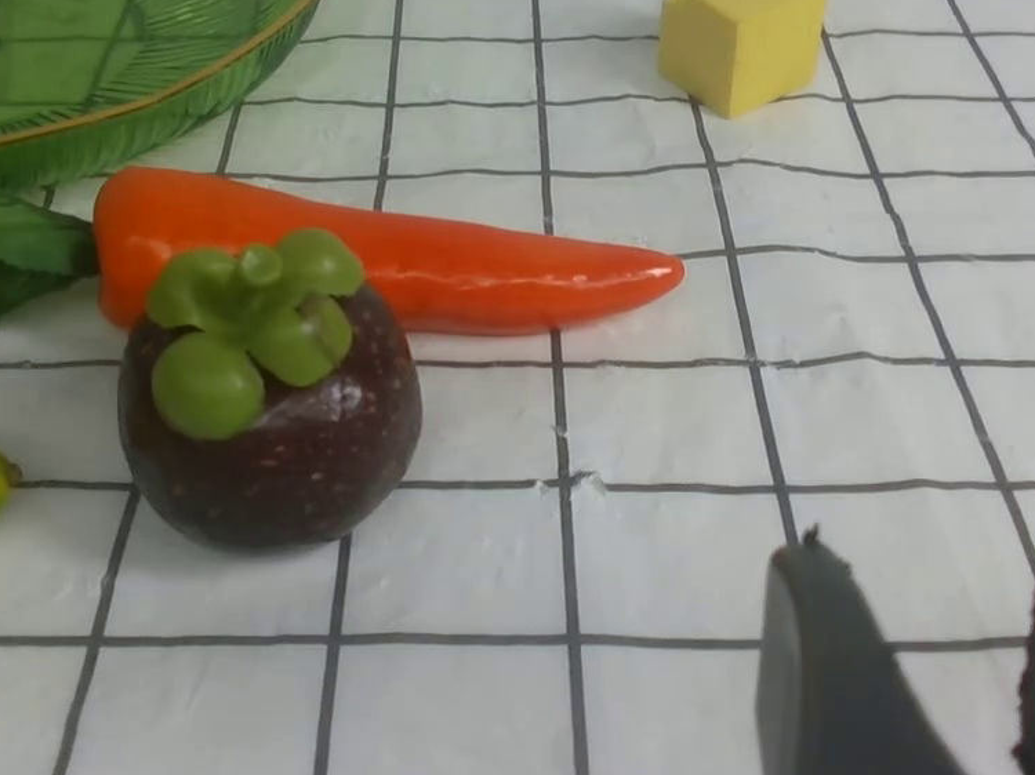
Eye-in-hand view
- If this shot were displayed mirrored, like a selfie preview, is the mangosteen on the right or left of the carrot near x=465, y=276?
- right
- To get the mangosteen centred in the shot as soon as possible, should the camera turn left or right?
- left
